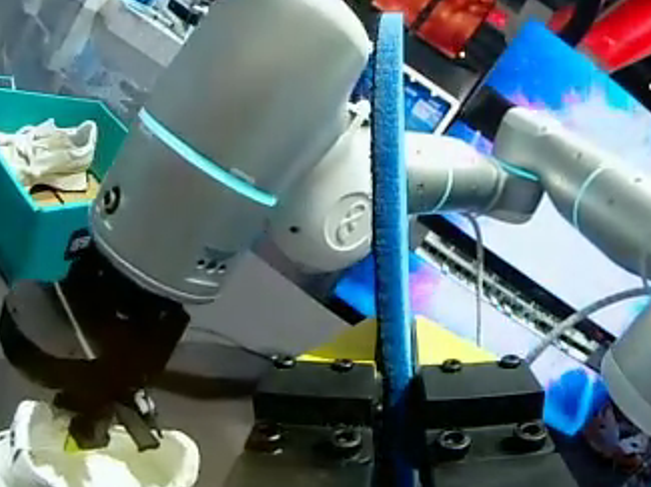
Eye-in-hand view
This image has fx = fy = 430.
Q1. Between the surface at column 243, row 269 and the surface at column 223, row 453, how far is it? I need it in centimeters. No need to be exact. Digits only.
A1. 51

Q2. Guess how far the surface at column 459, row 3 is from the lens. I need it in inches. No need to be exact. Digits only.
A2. 185

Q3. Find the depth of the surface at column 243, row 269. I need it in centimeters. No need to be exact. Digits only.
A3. 95

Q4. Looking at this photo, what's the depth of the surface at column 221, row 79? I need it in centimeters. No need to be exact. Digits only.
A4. 19

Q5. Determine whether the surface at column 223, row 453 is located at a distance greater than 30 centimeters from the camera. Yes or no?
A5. yes

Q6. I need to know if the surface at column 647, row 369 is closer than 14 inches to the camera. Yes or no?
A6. yes

